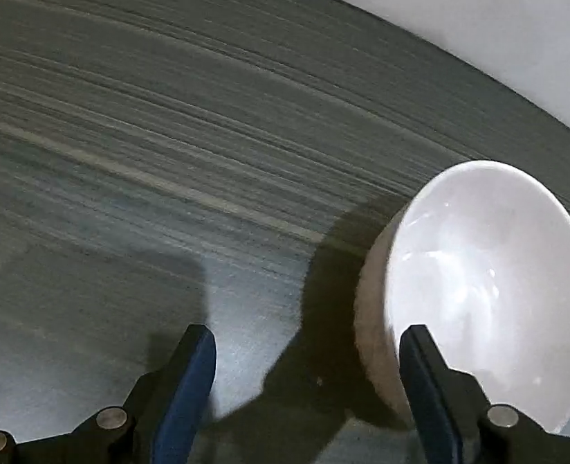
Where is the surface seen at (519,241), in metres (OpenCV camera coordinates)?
(0.106, 0.005, 0.175)

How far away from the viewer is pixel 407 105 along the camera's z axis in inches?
8.89

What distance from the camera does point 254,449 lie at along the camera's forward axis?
163 mm

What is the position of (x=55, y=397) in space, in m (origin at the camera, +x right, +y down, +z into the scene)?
(-0.093, 0.066, 0.146)

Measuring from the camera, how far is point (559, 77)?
23.4 centimetres

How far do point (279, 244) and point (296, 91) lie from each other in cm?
7.9

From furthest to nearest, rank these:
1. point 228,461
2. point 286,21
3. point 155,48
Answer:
point 286,21 → point 155,48 → point 228,461

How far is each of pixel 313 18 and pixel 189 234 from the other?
14.2cm

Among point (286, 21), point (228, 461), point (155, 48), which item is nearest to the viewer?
point (228, 461)

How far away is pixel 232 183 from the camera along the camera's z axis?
188 mm

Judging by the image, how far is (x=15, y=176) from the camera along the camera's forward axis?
0.161 m

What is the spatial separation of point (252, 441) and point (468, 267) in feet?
0.404

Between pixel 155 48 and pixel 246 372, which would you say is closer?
pixel 246 372

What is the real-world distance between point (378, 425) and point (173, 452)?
0.415 ft

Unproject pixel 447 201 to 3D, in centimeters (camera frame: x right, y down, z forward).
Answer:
(6.4, -1.2, 16.0)

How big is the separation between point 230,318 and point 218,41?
0.446ft

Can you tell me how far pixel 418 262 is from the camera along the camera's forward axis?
7.20 inches

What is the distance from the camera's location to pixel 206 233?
0.179 meters

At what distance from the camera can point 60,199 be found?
0.542 ft

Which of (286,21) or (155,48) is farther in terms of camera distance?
(286,21)

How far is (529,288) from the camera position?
0.176 meters

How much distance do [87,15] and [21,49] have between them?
3.9 cm

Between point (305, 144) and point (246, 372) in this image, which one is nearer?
point (246, 372)
